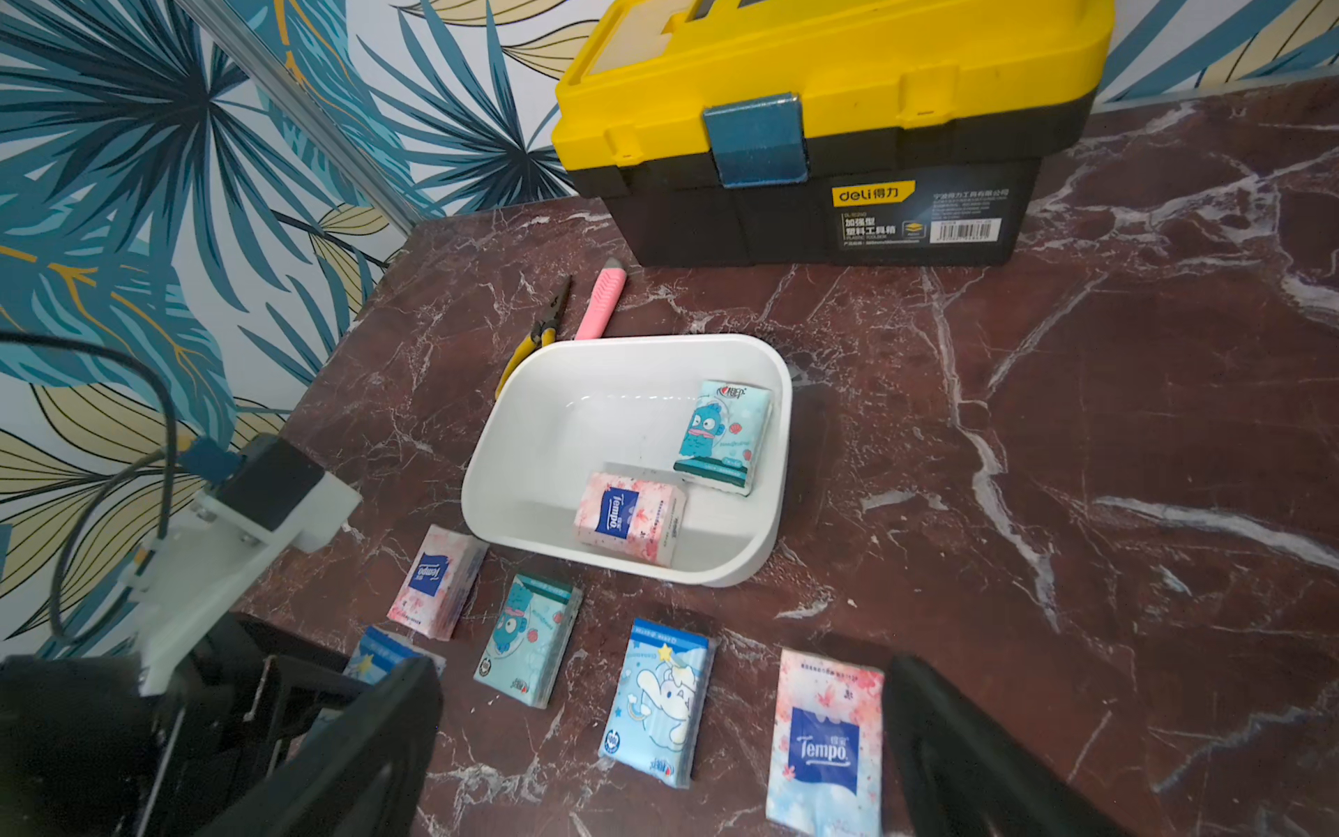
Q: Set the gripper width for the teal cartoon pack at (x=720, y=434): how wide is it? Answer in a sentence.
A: For the teal cartoon pack at (x=720, y=434), the width is 5.5 centimeters.
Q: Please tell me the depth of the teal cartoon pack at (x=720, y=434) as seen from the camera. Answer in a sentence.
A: The depth of the teal cartoon pack at (x=720, y=434) is 34.0 centimeters.
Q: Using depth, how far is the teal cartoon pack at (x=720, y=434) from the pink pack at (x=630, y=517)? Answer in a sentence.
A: A straight line from the teal cartoon pack at (x=720, y=434) to the pink pack at (x=630, y=517) would be 8.5 centimeters long.
